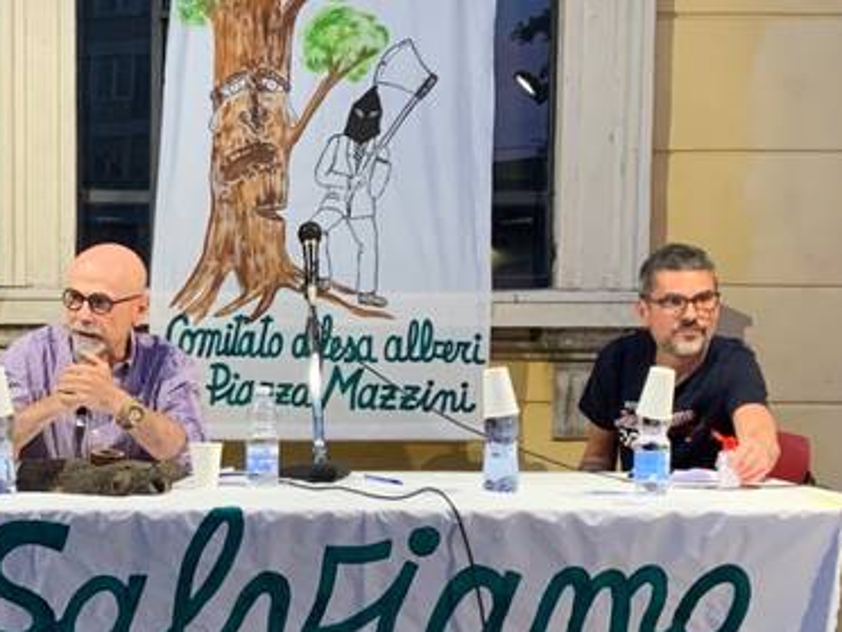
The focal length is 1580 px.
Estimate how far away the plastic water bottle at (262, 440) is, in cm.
342.4
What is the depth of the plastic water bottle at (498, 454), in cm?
333.0
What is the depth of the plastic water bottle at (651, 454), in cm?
333.6
